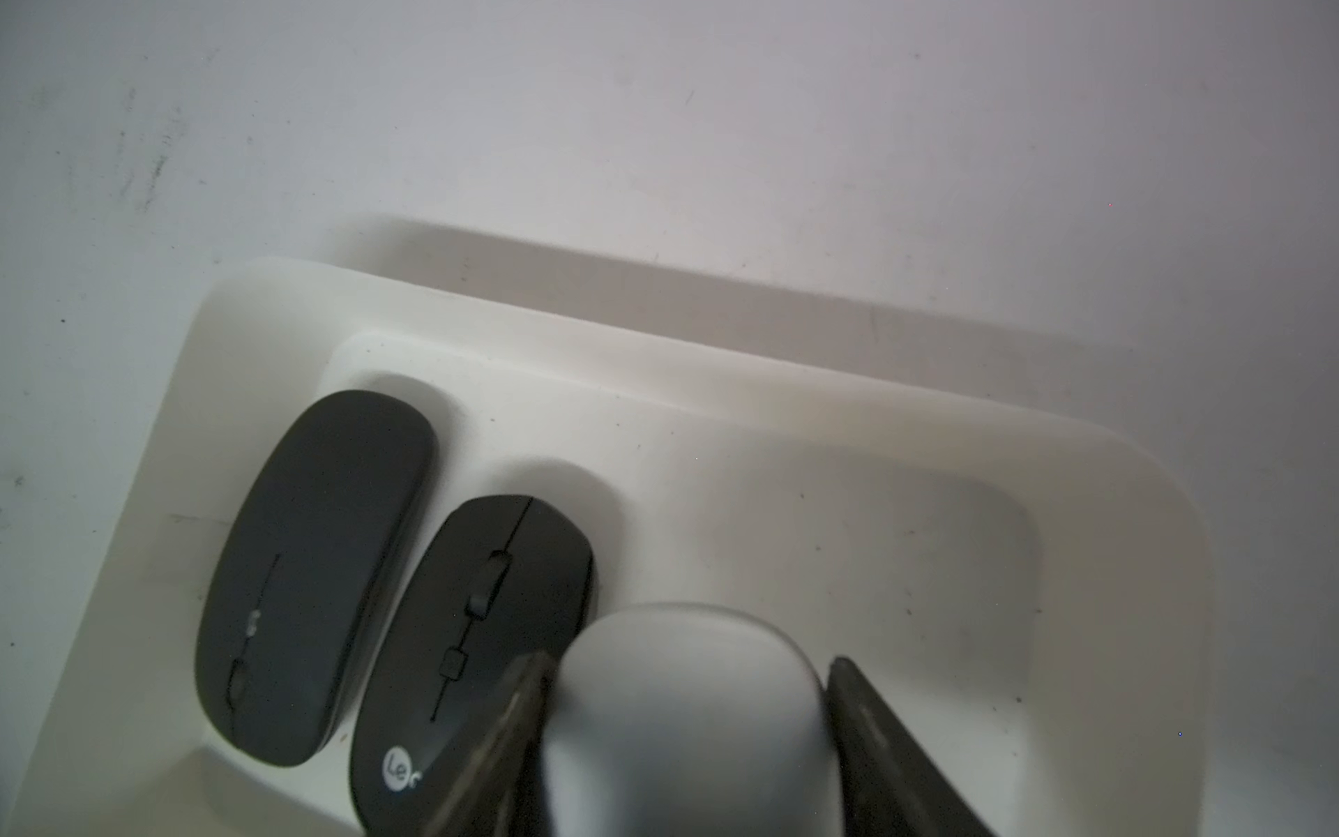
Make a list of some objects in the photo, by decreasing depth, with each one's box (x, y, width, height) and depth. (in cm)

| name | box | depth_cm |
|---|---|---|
| black computer mouse | [195, 391, 242, 375] | 14.7 |
| white plastic tray | [13, 260, 1198, 576] | 13.1 |
| black computer mouse | [350, 496, 243, 339] | 12.8 |

